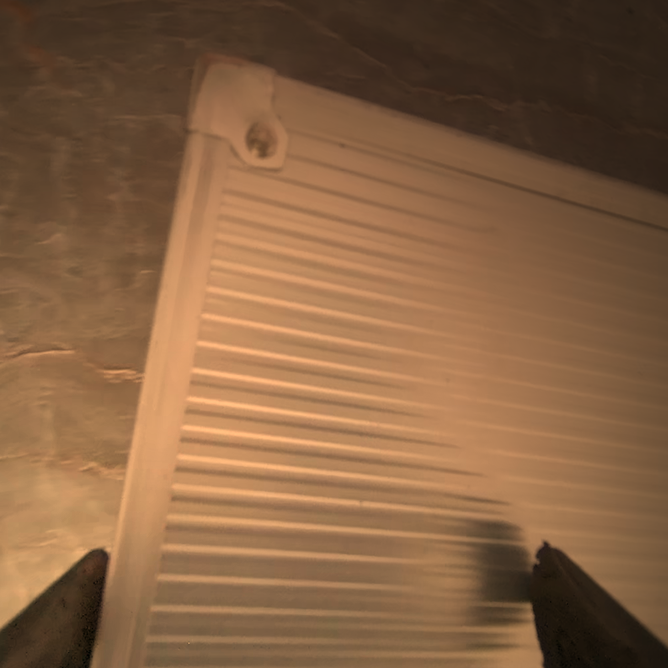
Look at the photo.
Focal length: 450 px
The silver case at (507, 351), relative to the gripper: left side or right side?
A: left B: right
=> B: right
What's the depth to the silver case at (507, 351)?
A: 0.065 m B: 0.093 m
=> B: 0.093 m
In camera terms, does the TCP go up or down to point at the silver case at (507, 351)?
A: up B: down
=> A: up
